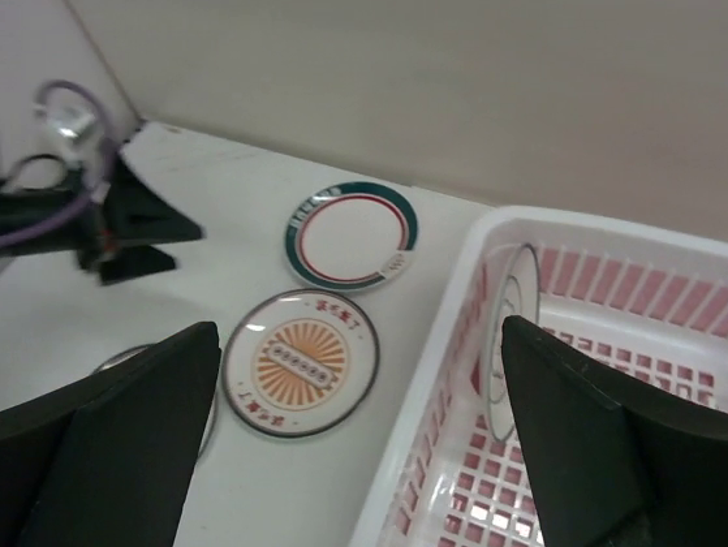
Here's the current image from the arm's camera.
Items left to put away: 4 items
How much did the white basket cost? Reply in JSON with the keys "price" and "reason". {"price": null, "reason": "A photo can't show what the basket cost."}
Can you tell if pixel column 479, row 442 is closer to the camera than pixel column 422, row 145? Yep
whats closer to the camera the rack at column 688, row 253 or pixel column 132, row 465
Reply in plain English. Pixel column 132, row 465, by the look of it.
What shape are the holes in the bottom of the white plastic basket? Roughly square
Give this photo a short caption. Robot grippers near plates and a basket
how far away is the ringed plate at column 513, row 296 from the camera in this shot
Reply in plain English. It's roughly 484 millimetres from the lens.
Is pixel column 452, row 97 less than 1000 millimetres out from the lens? Yep
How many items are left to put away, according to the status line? 4 items
